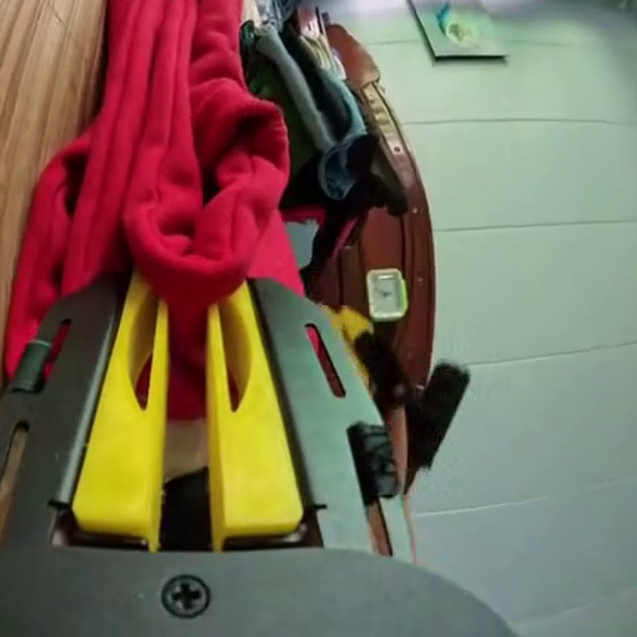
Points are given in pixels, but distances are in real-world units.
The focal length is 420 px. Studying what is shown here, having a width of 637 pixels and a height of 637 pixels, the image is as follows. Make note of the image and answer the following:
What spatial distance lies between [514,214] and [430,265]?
580 millimetres

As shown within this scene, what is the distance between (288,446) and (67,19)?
0.270 meters

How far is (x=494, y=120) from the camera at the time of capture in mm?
2076

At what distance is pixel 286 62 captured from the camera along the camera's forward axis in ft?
2.792

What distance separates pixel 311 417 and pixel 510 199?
7.317ft

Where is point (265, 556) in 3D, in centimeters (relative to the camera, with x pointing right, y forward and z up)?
(-0.5, 5.5, -3.4)

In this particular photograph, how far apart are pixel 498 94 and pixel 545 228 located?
792 mm

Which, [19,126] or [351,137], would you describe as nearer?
[19,126]

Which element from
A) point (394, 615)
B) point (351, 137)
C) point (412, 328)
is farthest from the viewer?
point (412, 328)

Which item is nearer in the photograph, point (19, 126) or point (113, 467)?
point (113, 467)

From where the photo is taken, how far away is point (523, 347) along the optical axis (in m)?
1.883

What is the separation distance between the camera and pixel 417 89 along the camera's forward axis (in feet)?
6.955

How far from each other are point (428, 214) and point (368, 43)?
45.46 inches

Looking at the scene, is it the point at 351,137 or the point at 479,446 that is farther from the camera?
the point at 479,446

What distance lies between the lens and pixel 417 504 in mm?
1753

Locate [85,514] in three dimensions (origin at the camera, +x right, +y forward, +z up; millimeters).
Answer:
(-35, 57, -34)

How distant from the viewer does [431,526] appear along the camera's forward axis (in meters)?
1.749

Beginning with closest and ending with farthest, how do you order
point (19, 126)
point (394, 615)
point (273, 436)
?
1. point (394, 615)
2. point (273, 436)
3. point (19, 126)

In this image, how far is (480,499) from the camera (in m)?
1.774

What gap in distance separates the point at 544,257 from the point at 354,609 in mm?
2218

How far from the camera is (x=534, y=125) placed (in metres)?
2.070

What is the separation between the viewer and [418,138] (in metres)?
2.068

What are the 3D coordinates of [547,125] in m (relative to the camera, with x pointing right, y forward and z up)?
(1.334, 2.069, 0.982)
